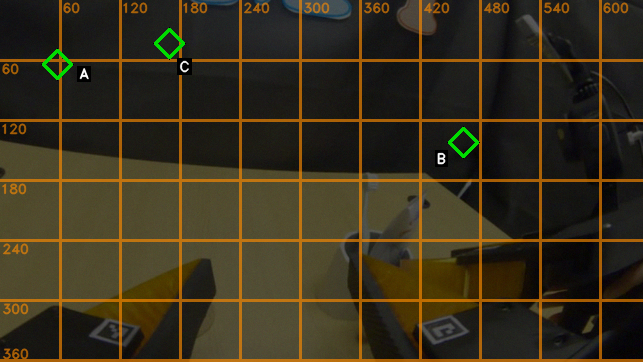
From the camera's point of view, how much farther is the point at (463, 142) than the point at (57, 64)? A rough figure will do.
50 cm.
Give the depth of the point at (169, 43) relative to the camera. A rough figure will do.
51 cm.
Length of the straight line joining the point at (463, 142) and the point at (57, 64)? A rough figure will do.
126 cm.
